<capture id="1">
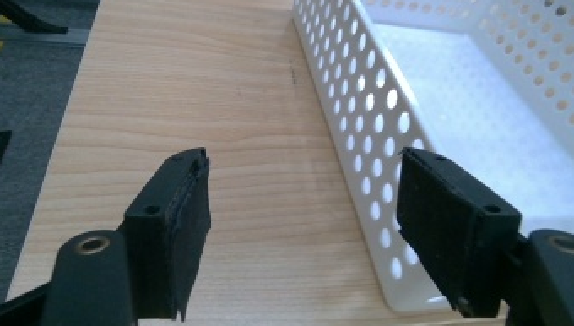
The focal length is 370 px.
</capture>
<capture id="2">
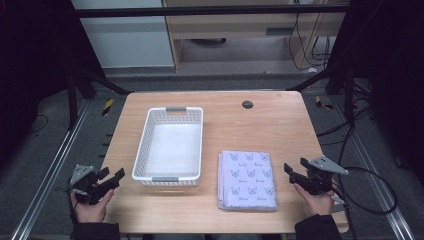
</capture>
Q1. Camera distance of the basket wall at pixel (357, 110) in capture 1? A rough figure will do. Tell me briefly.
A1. Maybe 207 millimetres.

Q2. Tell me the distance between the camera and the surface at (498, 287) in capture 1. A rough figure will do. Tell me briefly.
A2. Close to 75 millimetres.

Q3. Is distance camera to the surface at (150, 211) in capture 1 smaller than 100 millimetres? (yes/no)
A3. yes

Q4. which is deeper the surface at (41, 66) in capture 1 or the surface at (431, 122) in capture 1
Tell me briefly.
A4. I think the surface at (41, 66) in capture 1.

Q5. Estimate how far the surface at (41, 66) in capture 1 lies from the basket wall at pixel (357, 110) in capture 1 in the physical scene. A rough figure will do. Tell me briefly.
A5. Close to 1167 millimetres.

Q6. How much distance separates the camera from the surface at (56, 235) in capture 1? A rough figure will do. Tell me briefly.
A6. 164 millimetres from the camera.

